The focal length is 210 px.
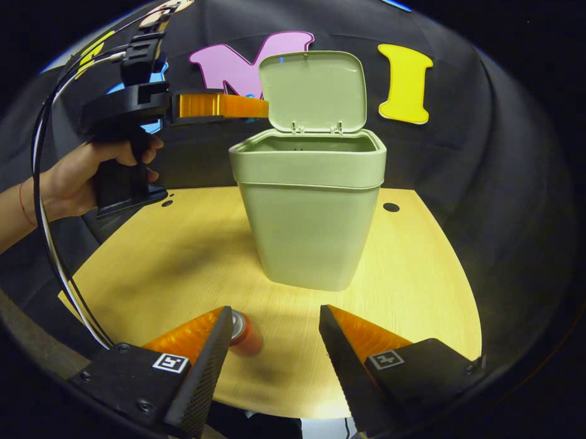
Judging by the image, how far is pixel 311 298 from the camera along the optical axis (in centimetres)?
33.3

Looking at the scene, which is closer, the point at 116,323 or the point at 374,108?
the point at 116,323

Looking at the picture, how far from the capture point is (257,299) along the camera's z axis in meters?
0.337

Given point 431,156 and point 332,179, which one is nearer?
point 332,179

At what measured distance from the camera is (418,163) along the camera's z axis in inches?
21.35

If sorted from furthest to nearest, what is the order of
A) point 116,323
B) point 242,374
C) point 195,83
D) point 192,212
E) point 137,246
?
1. point 192,212
2. point 137,246
3. point 195,83
4. point 116,323
5. point 242,374

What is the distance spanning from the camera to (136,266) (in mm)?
415

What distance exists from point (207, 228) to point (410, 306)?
0.546m

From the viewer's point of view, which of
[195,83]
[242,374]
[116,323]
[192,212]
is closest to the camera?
[242,374]

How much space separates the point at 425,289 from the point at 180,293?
0.496 metres

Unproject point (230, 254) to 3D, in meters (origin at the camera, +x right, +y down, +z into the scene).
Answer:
(-0.144, 0.092, 0.446)

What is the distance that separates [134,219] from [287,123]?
2.371 feet

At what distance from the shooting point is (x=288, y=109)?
1.105 feet

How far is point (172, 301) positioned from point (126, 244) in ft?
1.211

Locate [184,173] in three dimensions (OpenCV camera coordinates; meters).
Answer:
(-0.430, -0.215, 0.715)

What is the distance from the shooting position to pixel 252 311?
1.030ft

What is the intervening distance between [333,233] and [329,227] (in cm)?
1.2

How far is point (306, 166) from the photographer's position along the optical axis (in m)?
0.209

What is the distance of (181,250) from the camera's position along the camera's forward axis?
0.467 m

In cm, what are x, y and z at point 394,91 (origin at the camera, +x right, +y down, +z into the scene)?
(27.9, -38.3, 37.7)

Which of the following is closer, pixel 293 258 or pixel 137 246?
pixel 293 258

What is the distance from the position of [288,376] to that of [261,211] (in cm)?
27.8

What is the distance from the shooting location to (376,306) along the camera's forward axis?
0.300 metres
